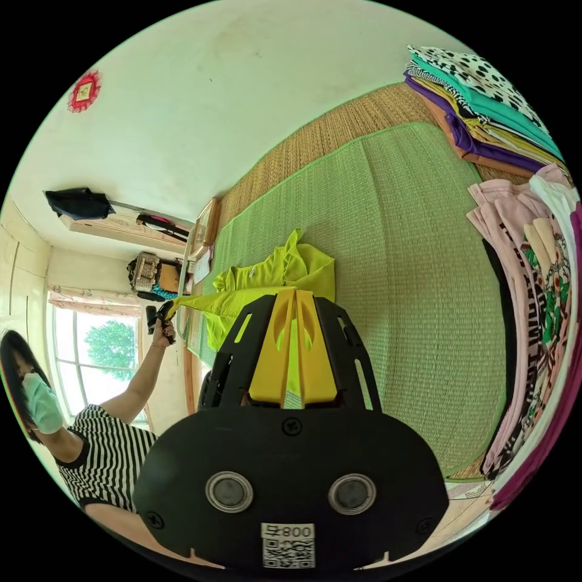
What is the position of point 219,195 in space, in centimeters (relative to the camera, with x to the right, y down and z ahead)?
(-46.4, -63.3, 91.6)

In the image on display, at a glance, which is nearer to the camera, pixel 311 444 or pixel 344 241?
pixel 311 444

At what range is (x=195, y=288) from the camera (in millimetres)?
1032

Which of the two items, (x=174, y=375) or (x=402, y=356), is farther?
(x=174, y=375)

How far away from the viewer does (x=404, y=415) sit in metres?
0.194

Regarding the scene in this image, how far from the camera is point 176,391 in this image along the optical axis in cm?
255.9

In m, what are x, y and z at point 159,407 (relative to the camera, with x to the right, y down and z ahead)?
(-2.611, 2.197, 2.264)

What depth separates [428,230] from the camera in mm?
210

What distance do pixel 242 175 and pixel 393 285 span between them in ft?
3.014

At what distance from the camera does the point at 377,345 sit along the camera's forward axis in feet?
0.830

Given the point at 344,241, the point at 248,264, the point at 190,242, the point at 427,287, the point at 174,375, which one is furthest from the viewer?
the point at 174,375

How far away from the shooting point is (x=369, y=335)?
0.874 ft

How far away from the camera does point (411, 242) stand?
0.232 metres

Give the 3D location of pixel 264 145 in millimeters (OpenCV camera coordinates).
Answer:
(-124, -660, 573)

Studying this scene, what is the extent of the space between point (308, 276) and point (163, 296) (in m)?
2.761

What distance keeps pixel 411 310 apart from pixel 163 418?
4.240 m

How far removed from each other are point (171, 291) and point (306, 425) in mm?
2819

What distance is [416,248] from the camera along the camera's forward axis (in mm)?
226

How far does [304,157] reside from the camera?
0.450 meters

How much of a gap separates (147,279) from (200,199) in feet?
5.492

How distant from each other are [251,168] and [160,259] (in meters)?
2.289

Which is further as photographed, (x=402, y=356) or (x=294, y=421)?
(x=402, y=356)

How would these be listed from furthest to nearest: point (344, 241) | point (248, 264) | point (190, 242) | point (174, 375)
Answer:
1. point (174, 375)
2. point (190, 242)
3. point (248, 264)
4. point (344, 241)
